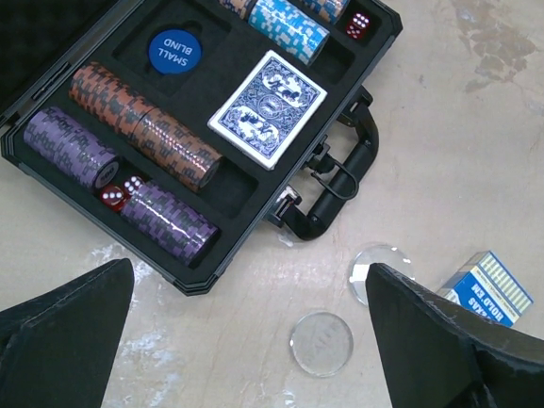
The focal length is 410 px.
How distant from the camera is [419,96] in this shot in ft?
1.465

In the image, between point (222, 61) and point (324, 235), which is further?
point (324, 235)

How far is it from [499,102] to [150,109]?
0.382 metres

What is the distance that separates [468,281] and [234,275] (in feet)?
0.736

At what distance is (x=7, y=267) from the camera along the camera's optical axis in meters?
0.355

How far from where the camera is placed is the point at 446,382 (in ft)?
0.277

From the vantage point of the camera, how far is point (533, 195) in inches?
17.45

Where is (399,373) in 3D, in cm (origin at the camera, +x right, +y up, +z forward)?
(3.5, -4.7, 11.3)

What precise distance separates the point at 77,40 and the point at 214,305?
26.1 centimetres

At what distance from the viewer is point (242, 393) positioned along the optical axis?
363mm

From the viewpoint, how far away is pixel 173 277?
0.323 m

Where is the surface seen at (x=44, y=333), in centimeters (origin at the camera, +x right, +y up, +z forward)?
(-5.0, -2.8, 8.8)

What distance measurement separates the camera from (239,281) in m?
0.382

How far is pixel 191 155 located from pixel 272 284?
0.144 meters

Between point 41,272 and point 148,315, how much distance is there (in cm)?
10.2

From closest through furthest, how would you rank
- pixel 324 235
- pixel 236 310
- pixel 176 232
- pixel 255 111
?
1. pixel 176 232
2. pixel 255 111
3. pixel 236 310
4. pixel 324 235

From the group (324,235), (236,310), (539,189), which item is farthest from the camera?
(539,189)

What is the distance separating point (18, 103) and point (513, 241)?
1.601 ft

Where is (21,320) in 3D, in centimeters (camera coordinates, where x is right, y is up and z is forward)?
(-5.4, -2.5, 8.7)

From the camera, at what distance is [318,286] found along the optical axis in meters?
0.391

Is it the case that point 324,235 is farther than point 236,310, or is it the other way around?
point 324,235

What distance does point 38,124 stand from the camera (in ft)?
1.031

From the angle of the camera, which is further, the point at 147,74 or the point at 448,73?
the point at 448,73
